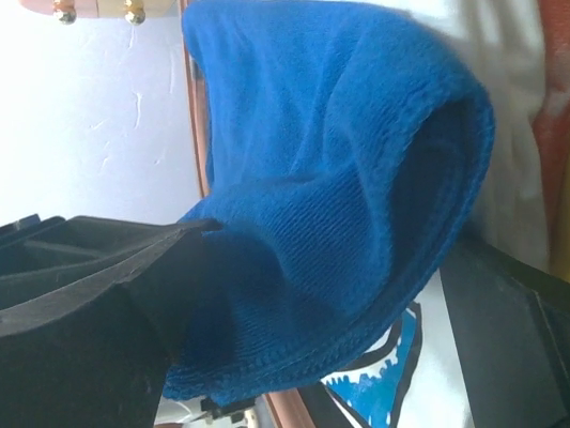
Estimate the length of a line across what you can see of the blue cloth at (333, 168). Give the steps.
Physical span ~ 10.7 cm
Edges: (323, 374), (342, 2)
Span in pixels = sqrt((342 - 323)**2 + (374 - 2)**2) = 372 px
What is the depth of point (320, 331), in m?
0.123
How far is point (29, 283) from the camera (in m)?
0.145
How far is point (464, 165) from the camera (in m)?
0.099
